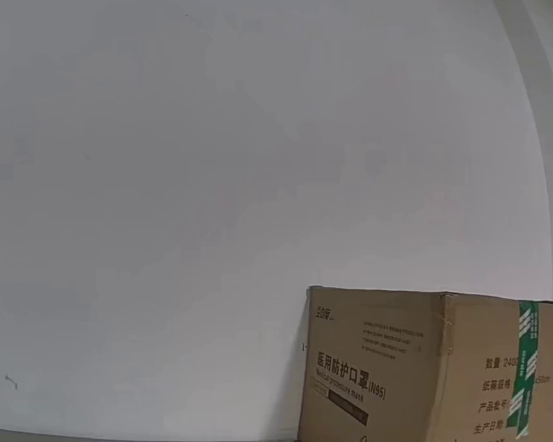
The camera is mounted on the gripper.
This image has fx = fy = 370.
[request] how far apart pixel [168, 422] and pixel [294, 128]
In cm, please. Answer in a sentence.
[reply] Pixel [294, 128] lies at a distance from pixel [168, 422] of about 102.0 centimeters.
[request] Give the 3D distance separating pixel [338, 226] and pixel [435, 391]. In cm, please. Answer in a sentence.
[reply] Pixel [338, 226] and pixel [435, 391] sit about 70.9 centimeters from each other.
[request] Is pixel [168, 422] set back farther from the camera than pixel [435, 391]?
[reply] yes
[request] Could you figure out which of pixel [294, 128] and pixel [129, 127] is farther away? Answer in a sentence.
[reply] Between pixel [129, 127] and pixel [294, 128], the one that lies farther from the camera is pixel [294, 128].
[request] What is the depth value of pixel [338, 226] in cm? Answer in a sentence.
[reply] The distance from the camera to pixel [338, 226] is 122.1 centimeters.
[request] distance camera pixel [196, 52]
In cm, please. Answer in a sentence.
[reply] Pixel [196, 52] appears at a camera distance of 118.6 centimeters.
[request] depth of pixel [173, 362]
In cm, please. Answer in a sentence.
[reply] In this image, the depth of pixel [173, 362] is roughly 98.4 centimeters.
